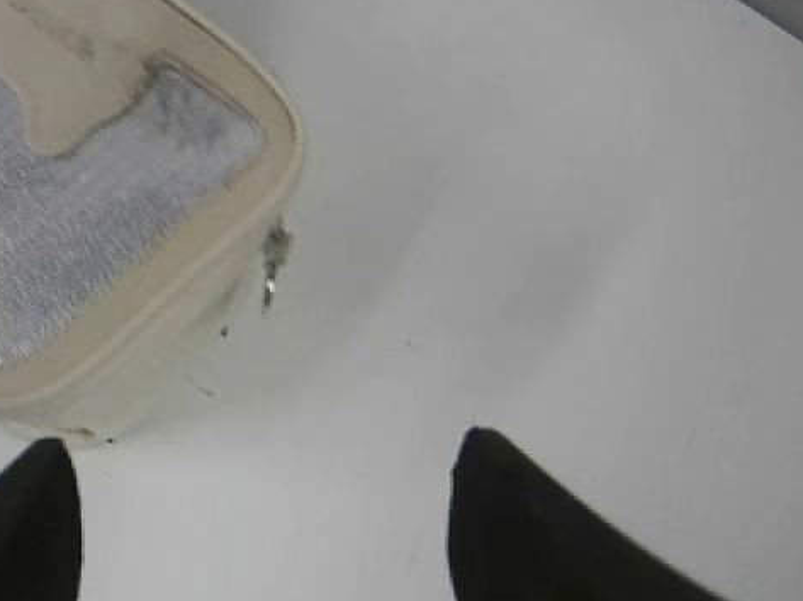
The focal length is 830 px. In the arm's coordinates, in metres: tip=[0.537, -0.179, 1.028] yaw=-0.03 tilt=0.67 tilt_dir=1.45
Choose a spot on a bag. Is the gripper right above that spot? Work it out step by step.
Bag: pixel (16, 177)
Spot straight below the gripper: (220, 523)
Gap right in the picture ≈ -0.061 m
Gap up in the picture ≈ 0.092 m
Picture right, in the arm's axes = (cos(yaw), sin(yaw)) = (cos(-0.03), sin(-0.03)) = (1.000, -0.030)
Picture up, in the arm's axes = (-sin(yaw), cos(yaw)) = (0.030, 1.000)
Move = gap right * picture right + gap up * picture up = -0.061 * (1.000, -0.030) + 0.092 * (0.030, 1.000) = (-0.058, 0.094) m
Goal = tip + move = (0.537, -0.179) + (-0.058, 0.094) = (0.479, -0.085) m
Length of the move = sqrt((-0.058)^2 + 0.094^2) = 0.110 m
Lined up (within 0.02 m)? 0.110 >= 0.02, so no
